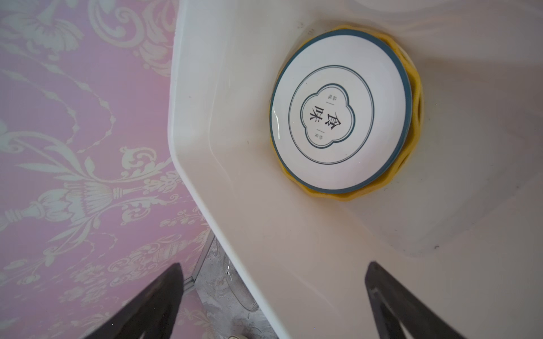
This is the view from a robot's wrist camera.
Please work out how wide the plate is. A rough figure will do. -> The breadth of the plate is about 142 mm.
